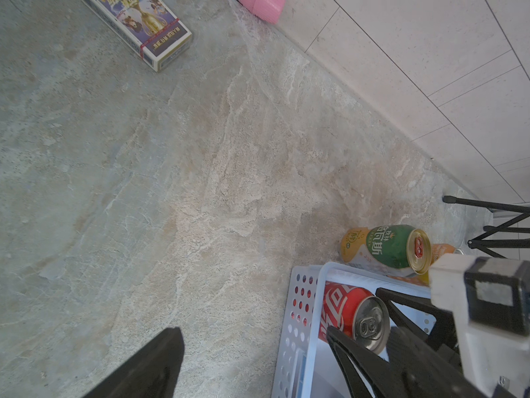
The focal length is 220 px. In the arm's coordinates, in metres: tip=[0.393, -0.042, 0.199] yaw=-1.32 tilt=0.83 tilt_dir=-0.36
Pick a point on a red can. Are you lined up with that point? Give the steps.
Red can: pixel (353, 311)
Going straight down, the gripper lands at: (199, 284)
Error right in the image ≈ 0.119 m
Error up in the image ≈ -0.020 m
Image right, in the arm's axes = (cos(yaw), sin(yaw)) = (cos(-1.32), sin(-1.32)) = (0.248, -0.969)
Image up, in the arm's axes = (-sin(yaw), cos(yaw)) = (0.969, 0.248)
Move = error right × image right + error up × image up = 0.119 × (0.248, -0.969) + (-0.020) × (0.969, 0.248) = (0.010, -0.120) m
Goal = tip + move = (0.393, -0.042) + (0.010, -0.120) = (0.403, -0.162) m
Distance to move = √(0.010² + (-0.120)²) = 0.120 m
Lined up (within 0.02 m)? 0.120 ≥ 0.02, so no
